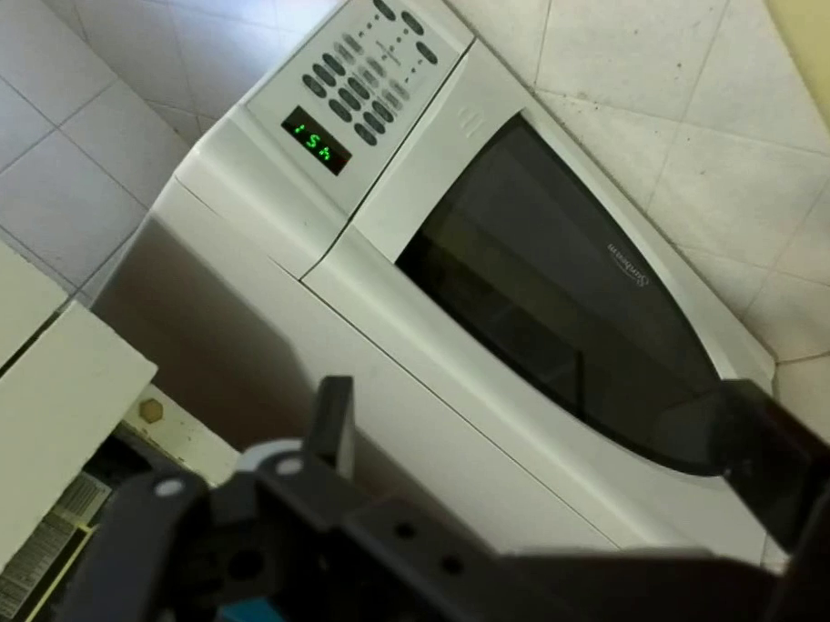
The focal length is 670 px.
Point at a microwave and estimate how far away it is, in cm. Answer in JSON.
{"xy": [392, 239], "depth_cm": 34.9}
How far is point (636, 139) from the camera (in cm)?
50.3
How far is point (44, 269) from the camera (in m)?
0.571
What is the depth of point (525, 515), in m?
0.444
